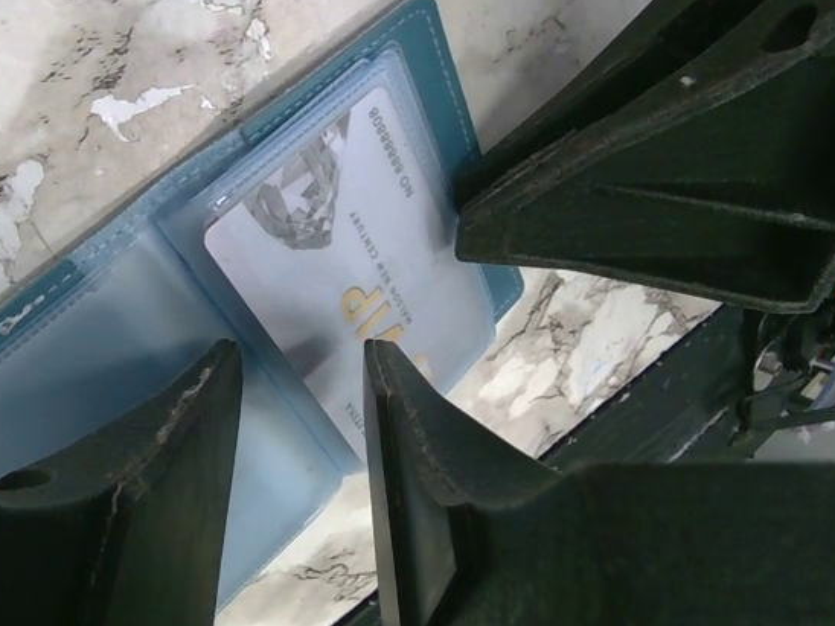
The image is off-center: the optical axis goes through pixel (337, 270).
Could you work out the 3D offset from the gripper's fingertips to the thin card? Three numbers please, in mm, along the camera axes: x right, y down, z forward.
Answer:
(5, -24, 2)
